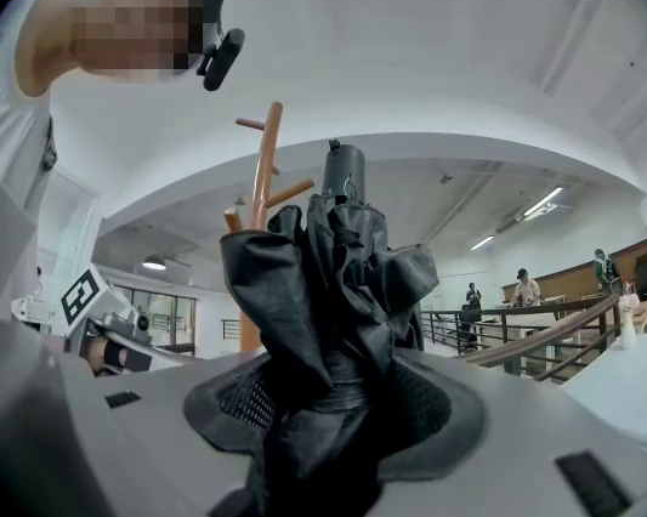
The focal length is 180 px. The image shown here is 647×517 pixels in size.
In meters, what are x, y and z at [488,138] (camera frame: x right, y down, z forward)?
(1.209, -0.883, 0.905)

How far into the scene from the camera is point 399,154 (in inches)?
45.85

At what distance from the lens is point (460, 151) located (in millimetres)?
1060

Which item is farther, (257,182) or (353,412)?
(257,182)

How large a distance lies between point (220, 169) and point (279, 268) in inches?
61.22

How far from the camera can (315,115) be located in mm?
1123

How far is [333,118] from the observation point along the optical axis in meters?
1.093

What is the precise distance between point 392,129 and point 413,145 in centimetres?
19.9

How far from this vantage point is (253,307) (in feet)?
0.242

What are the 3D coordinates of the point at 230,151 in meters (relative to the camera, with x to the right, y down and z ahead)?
(-0.716, -0.807, 1.192)

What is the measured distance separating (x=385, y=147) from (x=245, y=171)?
3.457 ft

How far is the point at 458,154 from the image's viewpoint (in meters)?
1.097

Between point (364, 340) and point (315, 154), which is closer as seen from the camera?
point (364, 340)

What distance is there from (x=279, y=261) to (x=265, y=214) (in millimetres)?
251

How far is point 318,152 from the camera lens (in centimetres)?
116.7

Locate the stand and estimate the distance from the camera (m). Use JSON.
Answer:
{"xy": [264, 162], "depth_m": 0.326}

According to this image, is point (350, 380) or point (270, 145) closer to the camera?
point (350, 380)

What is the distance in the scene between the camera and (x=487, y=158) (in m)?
1.069
